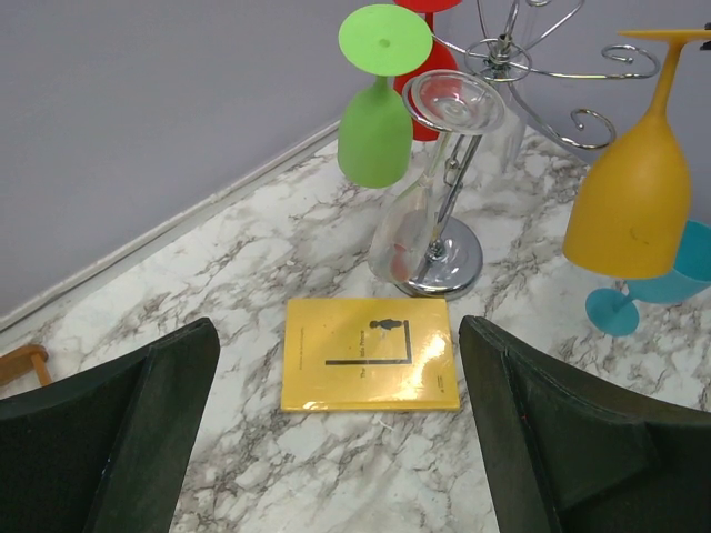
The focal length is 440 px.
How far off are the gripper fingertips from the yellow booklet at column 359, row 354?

41 centimetres

